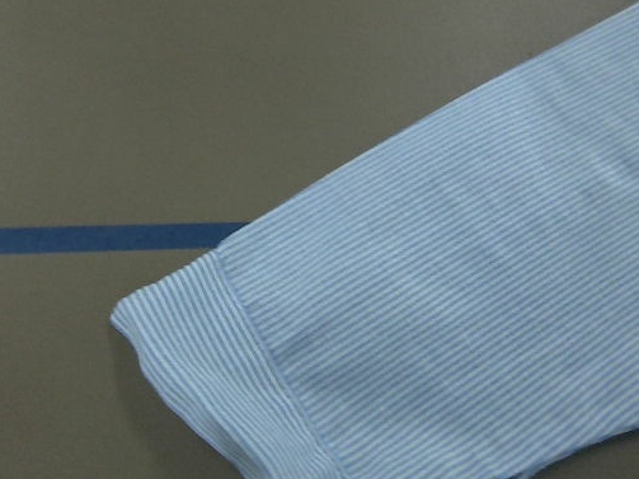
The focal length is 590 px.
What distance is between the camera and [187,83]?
234mm

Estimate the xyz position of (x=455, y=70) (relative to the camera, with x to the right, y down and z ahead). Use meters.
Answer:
(0.059, -0.073, 0.255)

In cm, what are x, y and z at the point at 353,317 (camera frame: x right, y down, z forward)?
(1.2, 2.7, 21.1)

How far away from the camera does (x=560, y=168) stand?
24.5cm

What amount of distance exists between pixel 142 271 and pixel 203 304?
2.6 centimetres

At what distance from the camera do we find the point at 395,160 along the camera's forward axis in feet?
0.770

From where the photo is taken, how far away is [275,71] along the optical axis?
0.242 metres

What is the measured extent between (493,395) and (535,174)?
0.297 ft

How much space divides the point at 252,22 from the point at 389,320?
13.7cm

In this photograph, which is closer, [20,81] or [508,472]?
[508,472]

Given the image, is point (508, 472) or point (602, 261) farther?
point (602, 261)

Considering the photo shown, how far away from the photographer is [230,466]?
0.192 metres

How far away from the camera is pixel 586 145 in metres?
0.251

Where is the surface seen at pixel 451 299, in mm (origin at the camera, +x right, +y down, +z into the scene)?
(48, 22, 219)

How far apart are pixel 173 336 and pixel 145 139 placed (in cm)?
7.8

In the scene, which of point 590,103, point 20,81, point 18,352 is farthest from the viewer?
point 590,103

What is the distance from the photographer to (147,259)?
0.210 meters

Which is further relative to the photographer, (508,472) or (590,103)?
(590,103)

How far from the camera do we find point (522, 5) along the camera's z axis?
0.891 ft

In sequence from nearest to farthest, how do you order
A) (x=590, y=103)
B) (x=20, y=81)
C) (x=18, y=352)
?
(x=18, y=352) → (x=20, y=81) → (x=590, y=103)

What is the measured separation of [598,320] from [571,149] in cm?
7.2

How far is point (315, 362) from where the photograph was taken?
0.671 feet

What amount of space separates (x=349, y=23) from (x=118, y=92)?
0.102m
